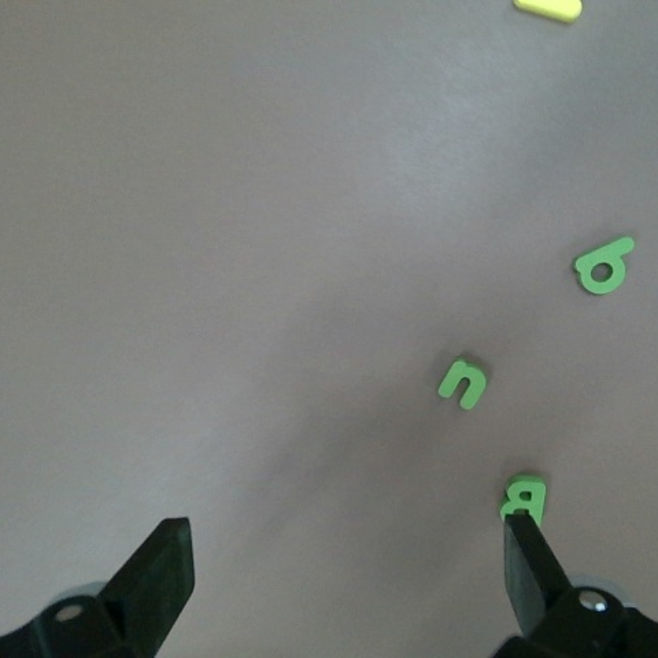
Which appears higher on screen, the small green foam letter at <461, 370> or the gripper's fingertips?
The small green foam letter at <461, 370>.
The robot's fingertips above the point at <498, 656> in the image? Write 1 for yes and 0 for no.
1.
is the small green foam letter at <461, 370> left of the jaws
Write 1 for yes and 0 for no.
0
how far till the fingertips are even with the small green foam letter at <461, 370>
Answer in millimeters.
148 millimetres.
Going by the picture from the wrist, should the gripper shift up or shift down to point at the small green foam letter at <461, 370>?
Up.
